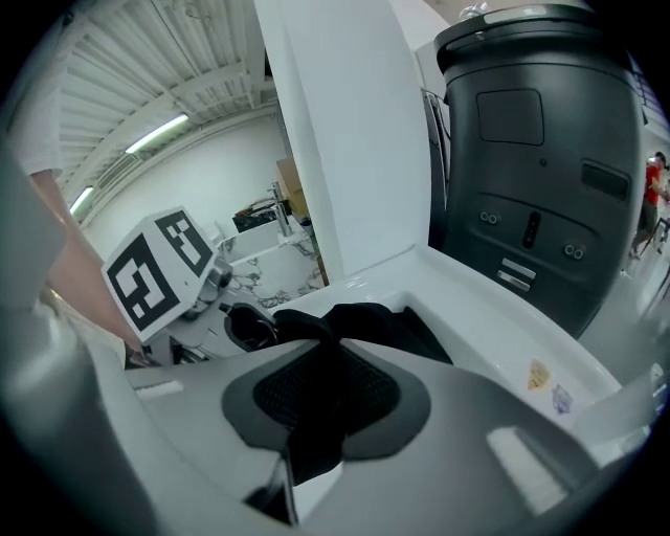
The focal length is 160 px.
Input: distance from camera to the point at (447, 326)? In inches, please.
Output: 7.9 inches from the camera.
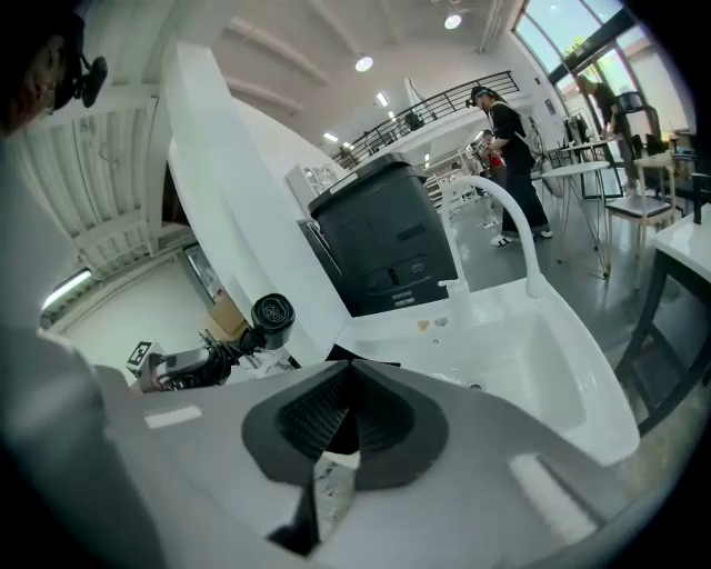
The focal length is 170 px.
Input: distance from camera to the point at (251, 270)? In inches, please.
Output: 20.4 inches from the camera.
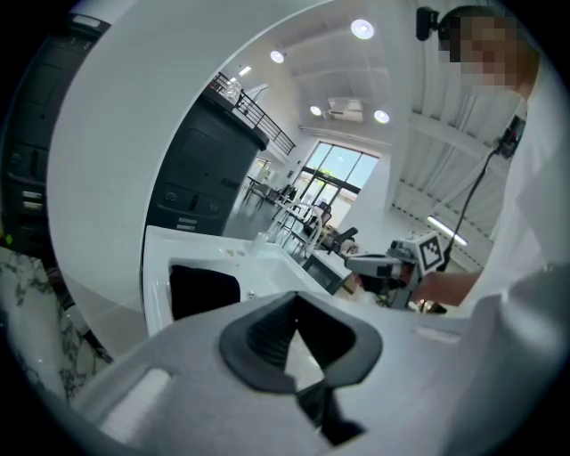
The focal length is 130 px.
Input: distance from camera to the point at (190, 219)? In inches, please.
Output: 24.1 inches from the camera.
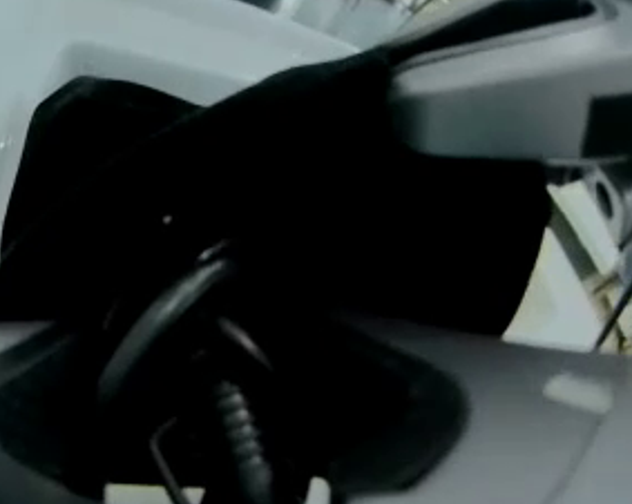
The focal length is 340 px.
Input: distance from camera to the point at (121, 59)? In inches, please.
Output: 7.9 inches from the camera.
